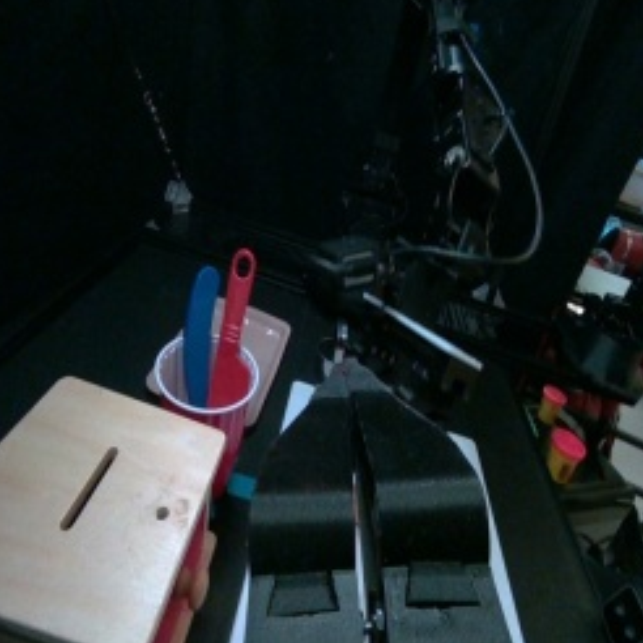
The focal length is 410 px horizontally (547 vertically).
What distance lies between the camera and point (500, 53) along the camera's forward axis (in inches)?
31.21

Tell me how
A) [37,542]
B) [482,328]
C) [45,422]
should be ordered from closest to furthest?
[37,542] → [45,422] → [482,328]

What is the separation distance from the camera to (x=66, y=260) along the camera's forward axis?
64.8cm

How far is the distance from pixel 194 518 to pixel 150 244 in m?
0.61

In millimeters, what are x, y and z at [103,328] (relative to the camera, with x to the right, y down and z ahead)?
(-325, 7, 609)

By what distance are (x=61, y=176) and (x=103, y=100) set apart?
126mm

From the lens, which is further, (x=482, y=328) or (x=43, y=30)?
(x=482, y=328)

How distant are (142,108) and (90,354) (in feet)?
1.30

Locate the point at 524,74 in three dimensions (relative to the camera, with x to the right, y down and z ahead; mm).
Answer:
(396, -363, 791)

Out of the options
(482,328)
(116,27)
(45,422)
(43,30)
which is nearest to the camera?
(45,422)

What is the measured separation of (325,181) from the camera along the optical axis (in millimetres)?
924

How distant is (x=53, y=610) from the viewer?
239mm

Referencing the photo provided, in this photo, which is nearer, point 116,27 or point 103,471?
point 103,471

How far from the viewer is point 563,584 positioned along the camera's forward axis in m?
0.45

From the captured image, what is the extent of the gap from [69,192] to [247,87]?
41.7 cm

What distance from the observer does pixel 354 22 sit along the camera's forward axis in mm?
814

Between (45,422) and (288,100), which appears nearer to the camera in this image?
(45,422)

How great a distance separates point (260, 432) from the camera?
527 millimetres

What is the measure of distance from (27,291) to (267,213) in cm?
51.6

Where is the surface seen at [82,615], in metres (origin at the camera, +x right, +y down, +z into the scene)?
(-0.141, 0.130, 0.240)

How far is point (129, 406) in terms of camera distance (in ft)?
1.16

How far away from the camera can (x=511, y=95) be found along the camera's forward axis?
80.7 cm

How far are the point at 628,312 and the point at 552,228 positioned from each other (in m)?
0.19
